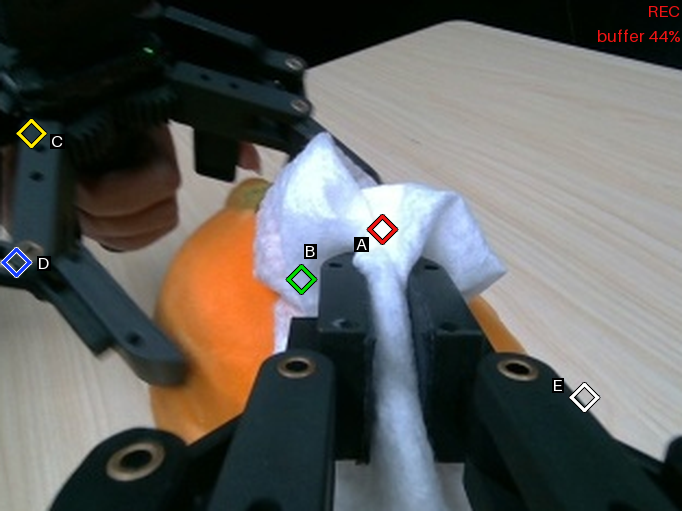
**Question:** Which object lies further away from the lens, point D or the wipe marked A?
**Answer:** point D

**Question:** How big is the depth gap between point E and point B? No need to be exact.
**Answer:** 11 cm

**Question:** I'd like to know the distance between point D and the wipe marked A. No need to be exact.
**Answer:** 9 cm

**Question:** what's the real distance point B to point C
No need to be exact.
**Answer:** 10 cm

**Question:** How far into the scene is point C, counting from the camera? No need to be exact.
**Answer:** 14 cm

